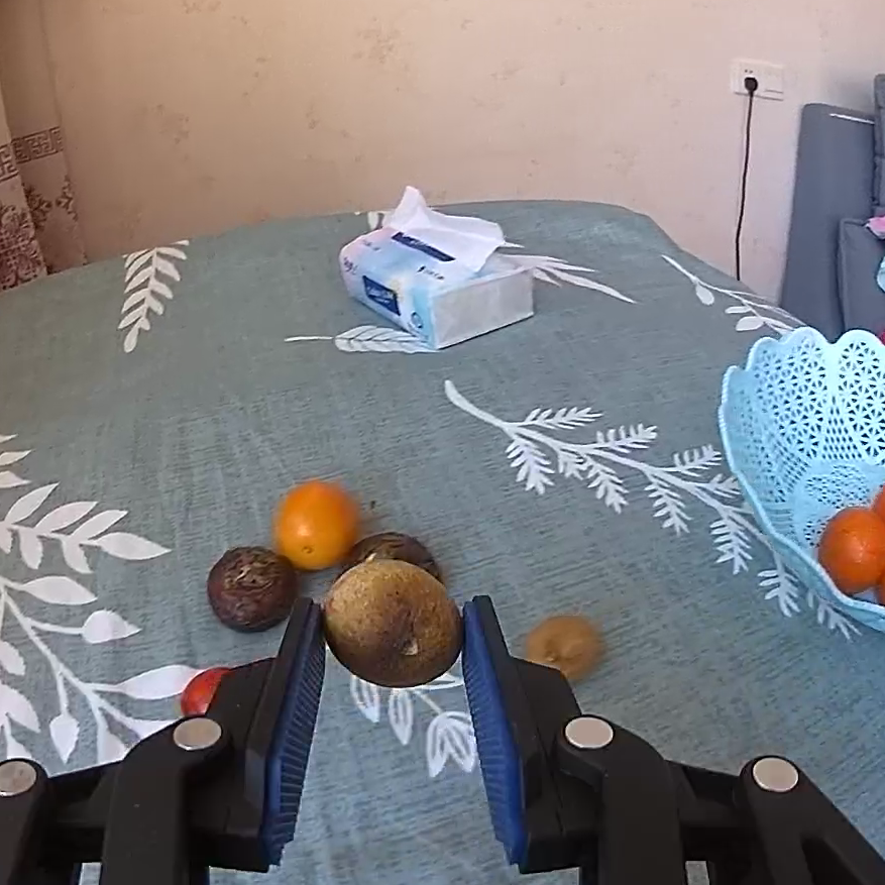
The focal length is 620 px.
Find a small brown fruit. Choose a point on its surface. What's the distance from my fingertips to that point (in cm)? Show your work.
Where the fingertips would meet: pixel (390, 619), depth: about 13.1 cm
Small brown fruit: pixel (390, 618), depth: about 11.1 cm
Ahead = object depth - fingertip depth = 11.1 - 13.1 = -2.0 cm
Right of the fingertips: about 0.0 cm
Down from the fingertips: about -0.5 cm
Straight-line distance = sqrt(ahead^2 + right^2 + down^2) = sqrt((-2.0)^2 + 0.0^2 + (-0.5)^2) = 2.1 cm
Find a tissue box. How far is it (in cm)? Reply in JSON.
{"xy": [401, 275], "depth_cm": 41.7}
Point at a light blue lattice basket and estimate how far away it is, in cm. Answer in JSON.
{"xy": [821, 422], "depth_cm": 30.2}
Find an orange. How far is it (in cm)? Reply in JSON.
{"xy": [855, 545], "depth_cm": 21.2}
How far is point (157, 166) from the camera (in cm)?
102.6
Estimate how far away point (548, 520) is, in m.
0.288
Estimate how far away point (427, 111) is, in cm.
107.1
